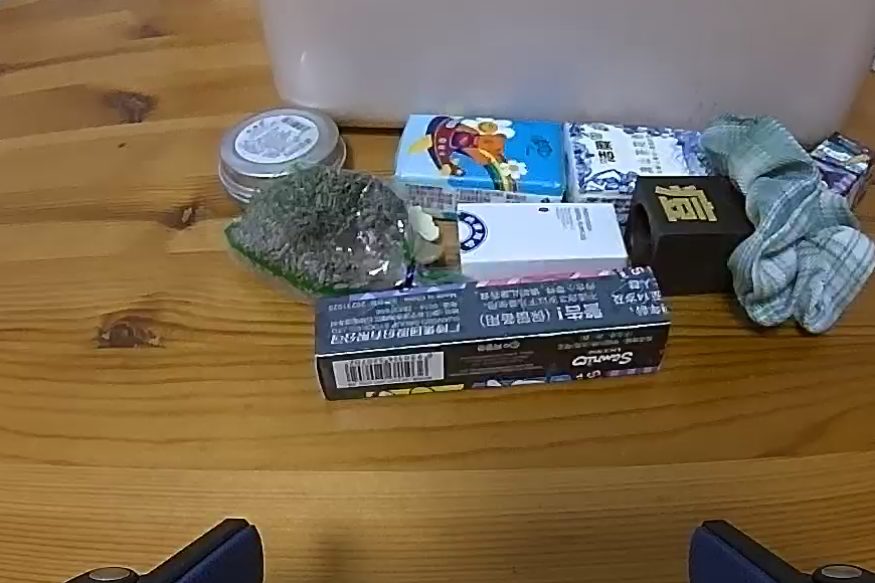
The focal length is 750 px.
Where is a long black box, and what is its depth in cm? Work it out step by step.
Position in the image: (493, 341)
Edges: (314, 348), (669, 317)
Span in the image = sqrt((669 - 314)**2 + (348 - 317)**2) = 356 px
Physical span ~ 10.9 cm
Depth = focal length * physical span / span in the image = 750 * 10.9 / 356 = 23.0 cm
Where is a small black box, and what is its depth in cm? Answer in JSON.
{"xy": [687, 230], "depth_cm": 24.3}
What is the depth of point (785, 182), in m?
0.227
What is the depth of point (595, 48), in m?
0.272
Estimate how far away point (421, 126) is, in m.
0.291
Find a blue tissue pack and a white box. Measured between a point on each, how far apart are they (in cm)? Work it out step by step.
Blue tissue pack: pixel (483, 158), depth ~ 27.7 cm
White box: pixel (541, 240), depth ~ 26.2 cm
Offset in the image plane ~ 4.0 cm
Depth offset = 27.7 - 26.2 = 1.5 cm
Total distance = sqrt(offset in the image plane**2 + depth offset**2) = sqrt(4.0**2 + 1.5**2) = 4.3 cm
